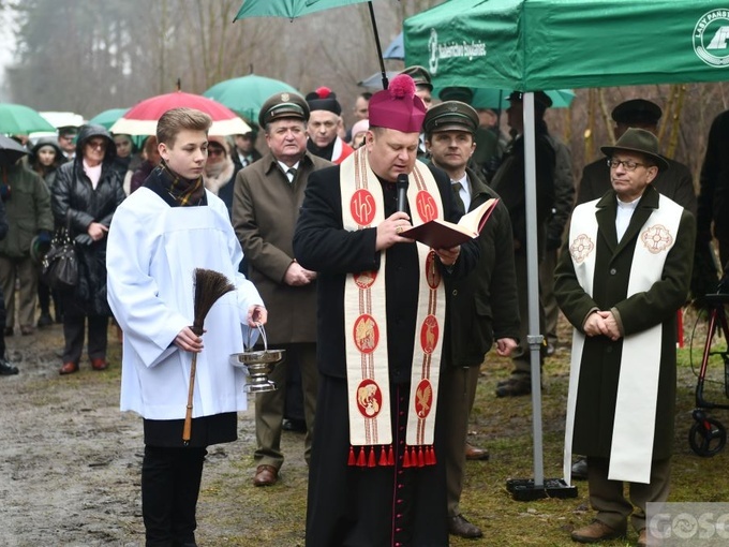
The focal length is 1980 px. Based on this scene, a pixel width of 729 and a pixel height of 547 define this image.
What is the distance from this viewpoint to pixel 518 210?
47.7 ft

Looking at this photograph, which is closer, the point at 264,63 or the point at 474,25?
the point at 474,25

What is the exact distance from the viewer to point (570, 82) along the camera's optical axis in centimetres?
1040

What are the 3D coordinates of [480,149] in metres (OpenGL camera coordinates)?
(1.07, 1.14, -18.24)

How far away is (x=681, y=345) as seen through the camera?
1419 cm

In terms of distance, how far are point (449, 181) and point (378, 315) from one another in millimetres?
894

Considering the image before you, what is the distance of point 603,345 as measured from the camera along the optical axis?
32.2 ft

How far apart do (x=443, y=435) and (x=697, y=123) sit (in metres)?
16.6

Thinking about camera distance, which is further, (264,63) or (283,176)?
(264,63)

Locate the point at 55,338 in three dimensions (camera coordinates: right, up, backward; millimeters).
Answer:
(-3560, -747, -22847)

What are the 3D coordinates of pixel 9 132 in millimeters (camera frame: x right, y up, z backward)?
(-4812, 1909, -26878)

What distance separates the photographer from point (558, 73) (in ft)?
34.0

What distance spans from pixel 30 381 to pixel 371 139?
34.6ft

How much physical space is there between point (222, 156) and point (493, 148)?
139 inches

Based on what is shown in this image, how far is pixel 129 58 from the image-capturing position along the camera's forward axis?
71.7 meters

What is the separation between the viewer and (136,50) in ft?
222

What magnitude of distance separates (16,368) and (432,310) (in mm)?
11340

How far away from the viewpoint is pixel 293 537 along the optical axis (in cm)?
1011

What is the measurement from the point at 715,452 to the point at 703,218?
2620mm

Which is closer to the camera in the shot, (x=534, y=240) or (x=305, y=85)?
(x=534, y=240)

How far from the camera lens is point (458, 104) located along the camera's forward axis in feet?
34.1

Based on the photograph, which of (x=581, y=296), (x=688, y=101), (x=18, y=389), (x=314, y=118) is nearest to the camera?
(x=581, y=296)

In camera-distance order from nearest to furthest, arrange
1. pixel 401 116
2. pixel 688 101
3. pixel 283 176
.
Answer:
pixel 401 116 < pixel 283 176 < pixel 688 101
